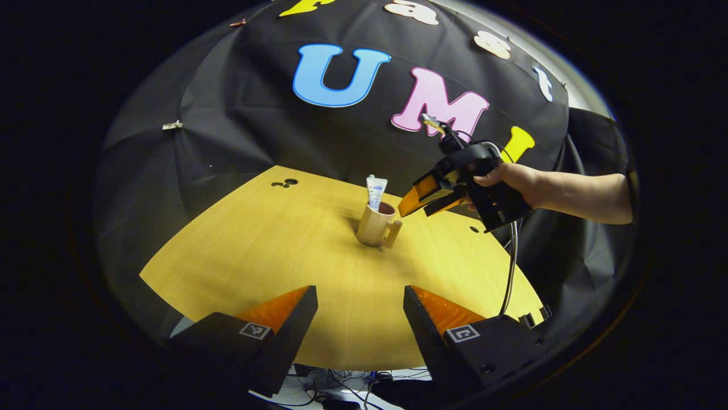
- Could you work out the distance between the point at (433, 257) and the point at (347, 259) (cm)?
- approximately 25.6 cm
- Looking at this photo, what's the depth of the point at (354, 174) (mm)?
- approximately 753 mm
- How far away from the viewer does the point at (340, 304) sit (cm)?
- approximately 28.3 cm
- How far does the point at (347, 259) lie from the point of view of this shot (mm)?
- approximately 395 mm
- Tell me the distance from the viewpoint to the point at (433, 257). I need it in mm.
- approximately 484 mm
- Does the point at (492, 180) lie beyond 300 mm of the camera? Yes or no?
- no
